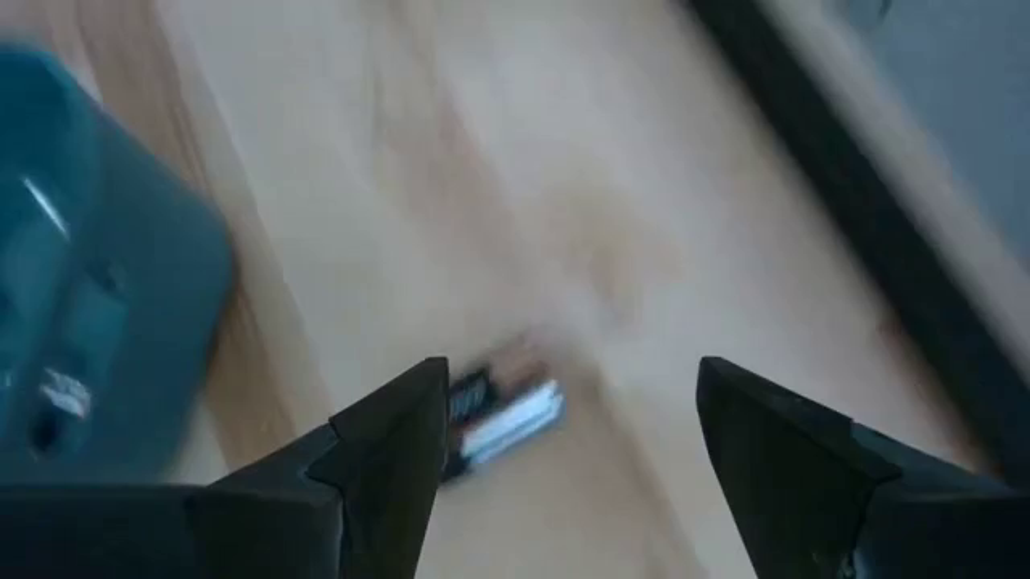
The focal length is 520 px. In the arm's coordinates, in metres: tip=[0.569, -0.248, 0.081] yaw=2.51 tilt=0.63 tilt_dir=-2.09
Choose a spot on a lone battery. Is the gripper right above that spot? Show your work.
Lone battery: pixel (502, 422)
Spot straight below the gripper: (571, 399)
Offset right in the image: about -0.022 m
Offset up in the image: about -0.007 m
Image right, in the arm's axes = (cos(yaw), sin(yaw)) = (cos(2.51), sin(2.51)) = (-0.807, 0.590)
Image up, in the arm's axes = (-sin(yaw), cos(yaw)) = (-0.590, -0.807)
Move = offset right * image right + offset up * image up = -0.022 * (-0.807, 0.590) + (-0.007) * (-0.590, -0.807) = (0.022, -0.007) m
New position = tip + move = (0.569, -0.248) + (0.022, -0.007) = (0.591, -0.255) m
Length of the move = sqrt(0.022^2 + (-0.007)^2) = 0.023 m
Lined up (within 0.02 m)? 0.023 >= 0.02, so no
